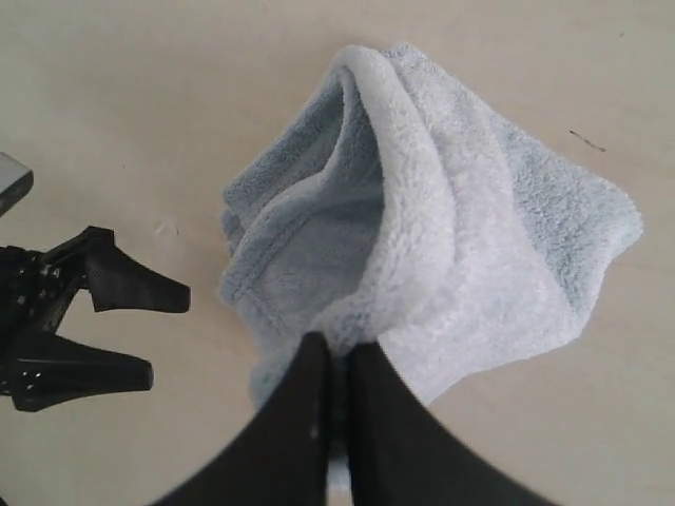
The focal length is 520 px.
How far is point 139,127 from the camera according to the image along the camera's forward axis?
45.9cm

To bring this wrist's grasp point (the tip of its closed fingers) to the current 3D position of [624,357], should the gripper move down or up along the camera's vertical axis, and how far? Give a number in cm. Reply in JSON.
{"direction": "down", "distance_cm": 3.3}

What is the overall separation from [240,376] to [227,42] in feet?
0.865

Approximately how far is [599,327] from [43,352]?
27.2 cm

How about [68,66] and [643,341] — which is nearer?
[643,341]

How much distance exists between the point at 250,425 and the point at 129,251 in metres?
0.400

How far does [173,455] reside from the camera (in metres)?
0.395

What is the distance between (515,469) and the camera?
0.286 m

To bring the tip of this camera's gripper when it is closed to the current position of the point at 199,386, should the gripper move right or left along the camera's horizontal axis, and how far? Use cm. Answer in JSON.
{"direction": "left", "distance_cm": 10.2}

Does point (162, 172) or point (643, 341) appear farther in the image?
point (162, 172)

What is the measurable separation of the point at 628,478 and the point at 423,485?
0.844 ft

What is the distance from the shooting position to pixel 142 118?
0.458 m

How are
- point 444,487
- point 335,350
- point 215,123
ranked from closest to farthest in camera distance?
point 444,487, point 335,350, point 215,123

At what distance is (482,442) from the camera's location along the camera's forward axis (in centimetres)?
29.5

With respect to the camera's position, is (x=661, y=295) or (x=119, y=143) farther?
(x=119, y=143)

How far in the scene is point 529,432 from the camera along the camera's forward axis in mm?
285

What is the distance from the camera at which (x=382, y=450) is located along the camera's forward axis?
72mm

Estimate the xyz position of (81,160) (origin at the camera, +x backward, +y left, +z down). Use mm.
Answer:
(-487, 236, -67)

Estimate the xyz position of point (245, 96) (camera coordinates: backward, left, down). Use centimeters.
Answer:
(-40.8, 7.1, -10.6)

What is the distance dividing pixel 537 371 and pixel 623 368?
0.042m

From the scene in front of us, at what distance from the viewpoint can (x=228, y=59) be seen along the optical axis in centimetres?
42.1

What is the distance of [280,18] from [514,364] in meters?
0.299

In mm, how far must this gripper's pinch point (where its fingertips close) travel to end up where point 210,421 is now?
298

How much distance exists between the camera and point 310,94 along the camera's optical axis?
37.9cm

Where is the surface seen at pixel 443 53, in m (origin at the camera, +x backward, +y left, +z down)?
(-0.336, -0.069, -0.115)

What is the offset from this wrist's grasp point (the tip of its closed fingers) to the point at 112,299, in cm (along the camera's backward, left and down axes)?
(-15.8, 11.8, 0.4)

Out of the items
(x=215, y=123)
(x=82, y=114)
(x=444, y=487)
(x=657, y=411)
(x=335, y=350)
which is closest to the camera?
(x=444, y=487)
